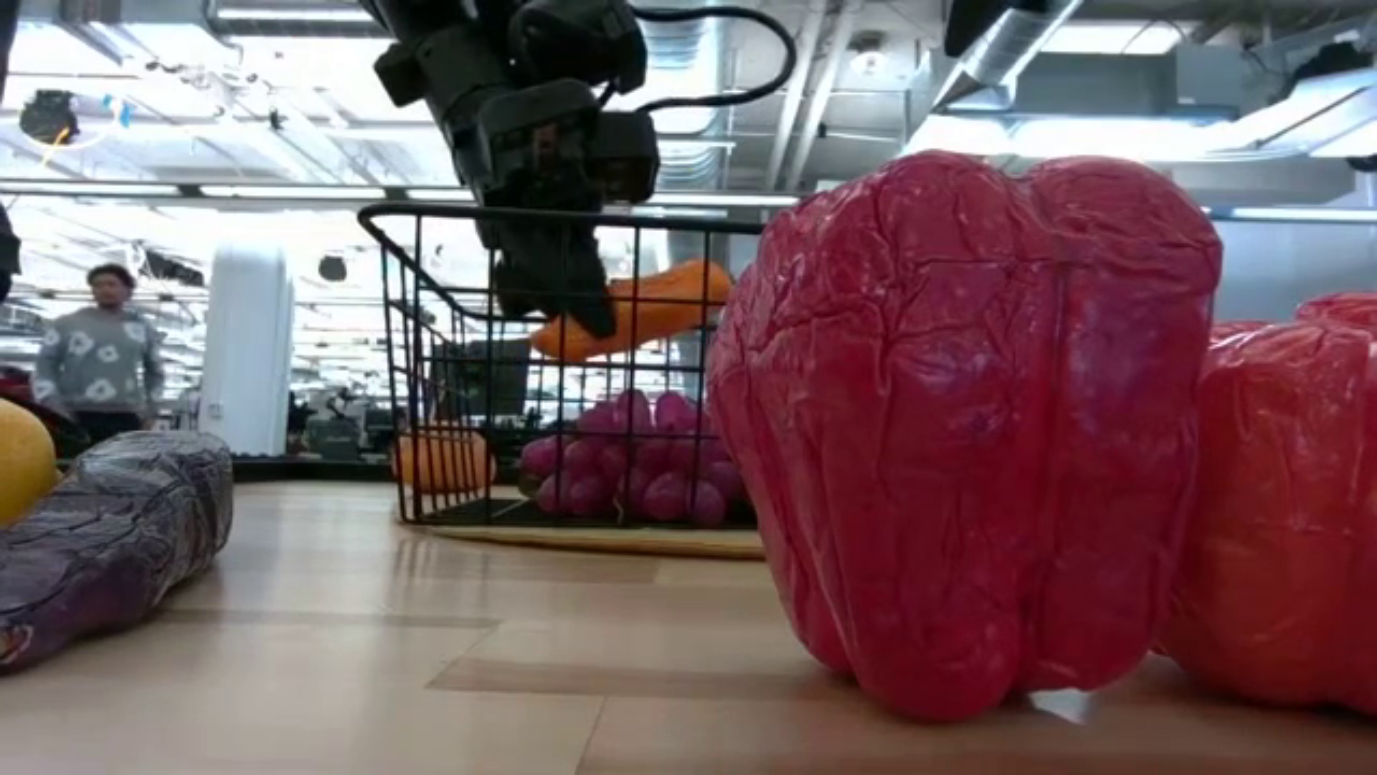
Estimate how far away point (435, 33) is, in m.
0.40
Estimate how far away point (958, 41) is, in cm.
49.2
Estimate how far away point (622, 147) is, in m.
0.40
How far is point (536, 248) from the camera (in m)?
0.36
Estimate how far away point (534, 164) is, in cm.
34.5
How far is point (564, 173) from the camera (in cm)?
36.3
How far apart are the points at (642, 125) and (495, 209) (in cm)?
9.7
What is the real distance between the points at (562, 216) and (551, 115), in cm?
6.6
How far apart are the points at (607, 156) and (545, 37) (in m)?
0.08
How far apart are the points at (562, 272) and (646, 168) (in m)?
0.09
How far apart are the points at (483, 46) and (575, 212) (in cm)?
12.1
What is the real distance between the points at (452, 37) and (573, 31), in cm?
6.8
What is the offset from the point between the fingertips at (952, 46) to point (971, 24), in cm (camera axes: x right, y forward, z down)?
0.8, -1.4, -0.8
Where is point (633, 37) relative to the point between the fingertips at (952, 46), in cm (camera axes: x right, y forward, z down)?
-22.0, -8.2, 3.5
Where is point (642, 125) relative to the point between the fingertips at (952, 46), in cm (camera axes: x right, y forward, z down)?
-21.4, -9.6, 9.2
